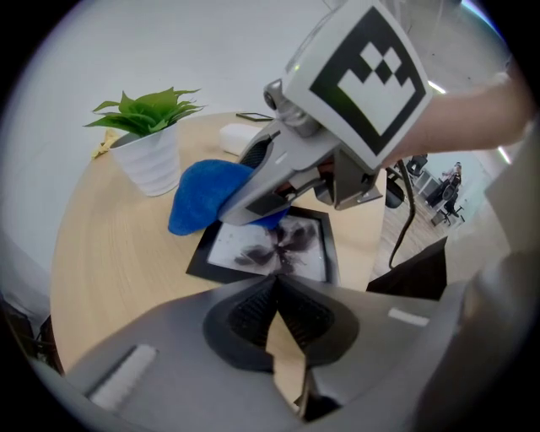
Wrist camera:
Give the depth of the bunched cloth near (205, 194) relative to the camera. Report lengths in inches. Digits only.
4.7
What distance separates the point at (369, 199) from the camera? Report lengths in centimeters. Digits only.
13.5
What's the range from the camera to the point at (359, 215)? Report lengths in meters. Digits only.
0.205
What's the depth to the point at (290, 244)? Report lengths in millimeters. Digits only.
143
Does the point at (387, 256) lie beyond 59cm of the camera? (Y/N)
Y.
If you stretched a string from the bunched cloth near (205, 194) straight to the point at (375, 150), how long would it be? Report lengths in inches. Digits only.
5.8
